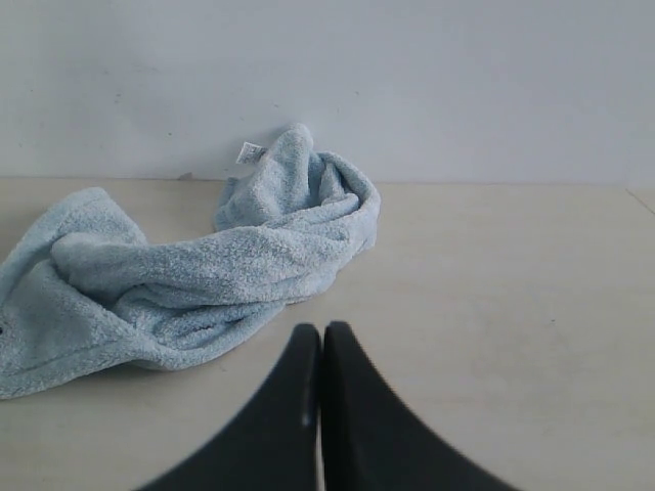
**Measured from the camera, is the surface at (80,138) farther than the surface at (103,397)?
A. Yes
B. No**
A.

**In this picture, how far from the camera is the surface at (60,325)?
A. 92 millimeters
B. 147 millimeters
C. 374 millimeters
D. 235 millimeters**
C.

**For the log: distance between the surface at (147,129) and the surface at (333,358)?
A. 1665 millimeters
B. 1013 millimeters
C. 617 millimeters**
C.

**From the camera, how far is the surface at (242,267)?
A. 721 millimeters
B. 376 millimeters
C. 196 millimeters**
B.

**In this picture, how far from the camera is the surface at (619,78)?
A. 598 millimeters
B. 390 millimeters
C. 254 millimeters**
A.

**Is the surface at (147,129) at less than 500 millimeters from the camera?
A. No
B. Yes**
A.

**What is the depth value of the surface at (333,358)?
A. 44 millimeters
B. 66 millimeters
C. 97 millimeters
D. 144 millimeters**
C.

